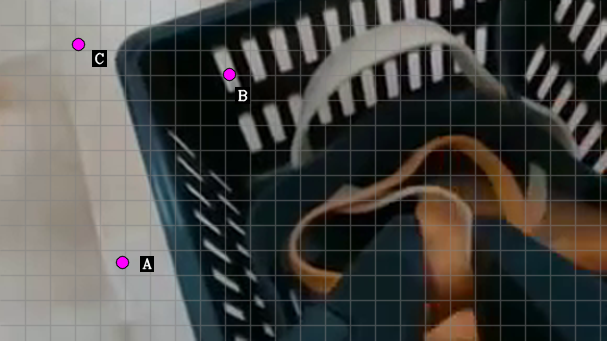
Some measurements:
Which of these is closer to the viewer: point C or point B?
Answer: Point B is closest.
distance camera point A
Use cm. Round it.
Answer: Around 19 centimeters.
